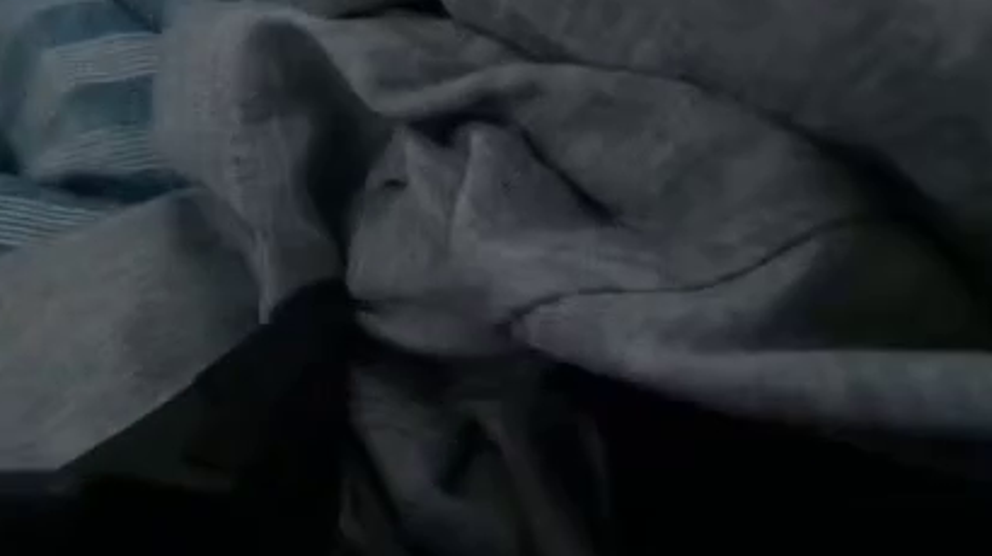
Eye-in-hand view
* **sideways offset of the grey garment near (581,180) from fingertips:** right 1.1 centimeters
